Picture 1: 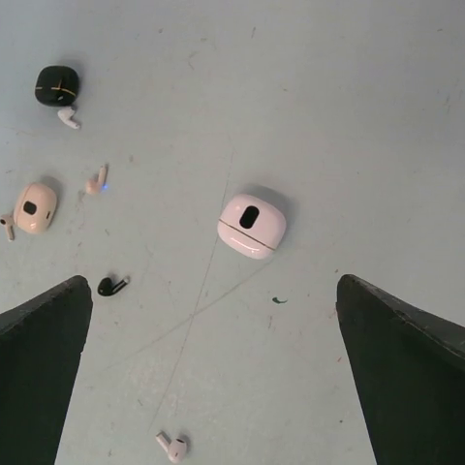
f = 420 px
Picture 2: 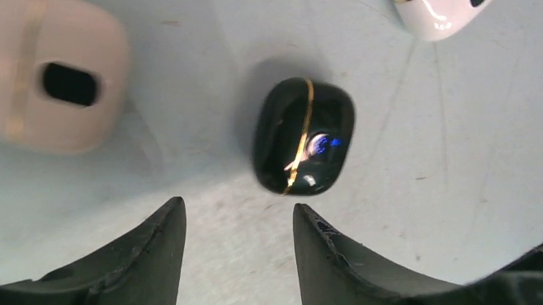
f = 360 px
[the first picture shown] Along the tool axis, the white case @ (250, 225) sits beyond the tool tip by 13.2 cm.
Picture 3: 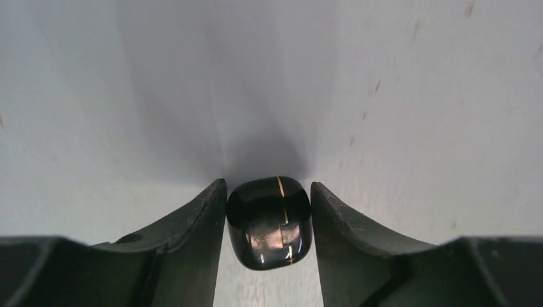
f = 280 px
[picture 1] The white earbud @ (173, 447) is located 26.6 cm from the end effector's fingertips.
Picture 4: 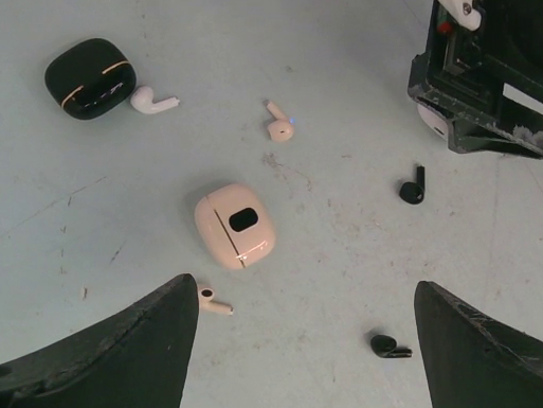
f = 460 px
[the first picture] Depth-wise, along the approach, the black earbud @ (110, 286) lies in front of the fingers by 13.5 cm.
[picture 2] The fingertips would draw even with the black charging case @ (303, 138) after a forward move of 2.3 cm.
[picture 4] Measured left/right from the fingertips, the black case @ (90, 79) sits 13.7 cm to the left.
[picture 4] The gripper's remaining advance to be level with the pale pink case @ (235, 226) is 11.0 cm.
